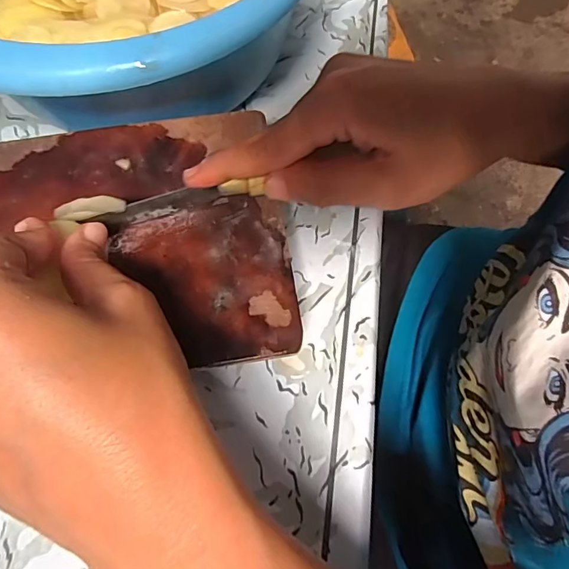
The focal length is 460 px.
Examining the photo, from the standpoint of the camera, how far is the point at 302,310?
0.847 feet

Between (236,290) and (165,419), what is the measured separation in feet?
0.298

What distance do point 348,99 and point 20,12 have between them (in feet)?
0.666

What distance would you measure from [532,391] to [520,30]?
1.529 meters

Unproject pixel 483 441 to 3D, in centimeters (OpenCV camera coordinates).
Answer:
(11.2, 8.4, 28.0)

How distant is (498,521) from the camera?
0.857ft

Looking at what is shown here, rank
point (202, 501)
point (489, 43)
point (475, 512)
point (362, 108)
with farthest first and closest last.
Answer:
point (489, 43) → point (475, 512) → point (362, 108) → point (202, 501)

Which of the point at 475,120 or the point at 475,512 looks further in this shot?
the point at 475,512

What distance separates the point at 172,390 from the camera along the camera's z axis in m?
0.143

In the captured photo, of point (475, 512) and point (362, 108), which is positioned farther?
point (475, 512)

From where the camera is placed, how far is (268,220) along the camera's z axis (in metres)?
0.232

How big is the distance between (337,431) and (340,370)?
0.027 m

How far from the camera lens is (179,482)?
0.136 meters

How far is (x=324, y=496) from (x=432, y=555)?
18.1 centimetres

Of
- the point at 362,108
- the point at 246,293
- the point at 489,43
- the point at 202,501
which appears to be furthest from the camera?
the point at 489,43

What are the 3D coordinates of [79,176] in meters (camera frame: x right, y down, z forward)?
(-0.109, -0.059, 0.236)

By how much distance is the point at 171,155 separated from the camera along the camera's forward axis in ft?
0.791

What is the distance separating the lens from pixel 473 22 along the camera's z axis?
1.328 metres

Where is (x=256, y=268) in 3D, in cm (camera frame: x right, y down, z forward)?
(-1.4, -1.0, 22.5)

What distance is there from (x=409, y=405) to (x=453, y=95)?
0.958ft

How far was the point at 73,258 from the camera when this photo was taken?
181mm

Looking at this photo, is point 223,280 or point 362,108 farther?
point 223,280

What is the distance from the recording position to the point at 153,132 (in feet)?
0.800
